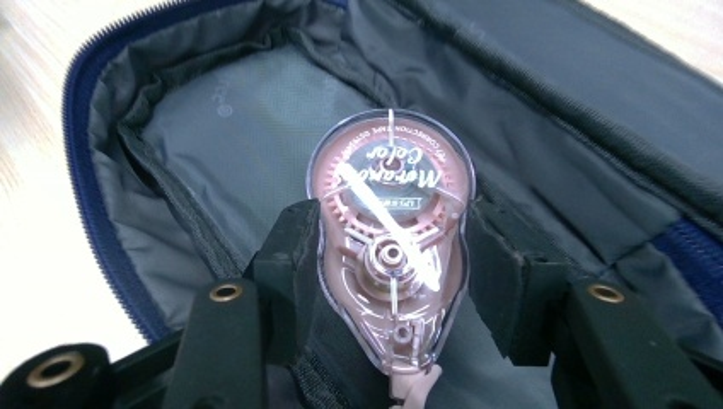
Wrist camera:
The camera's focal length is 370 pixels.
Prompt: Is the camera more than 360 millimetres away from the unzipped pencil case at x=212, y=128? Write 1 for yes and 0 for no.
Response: 0

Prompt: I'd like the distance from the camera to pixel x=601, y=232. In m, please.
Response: 0.122 metres

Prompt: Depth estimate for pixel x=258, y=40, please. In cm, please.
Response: 17.6 centimetres

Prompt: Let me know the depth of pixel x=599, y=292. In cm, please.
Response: 6.6 centimetres

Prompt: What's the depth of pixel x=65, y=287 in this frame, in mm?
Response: 144 millimetres

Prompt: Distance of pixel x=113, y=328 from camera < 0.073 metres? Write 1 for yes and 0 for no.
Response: 0

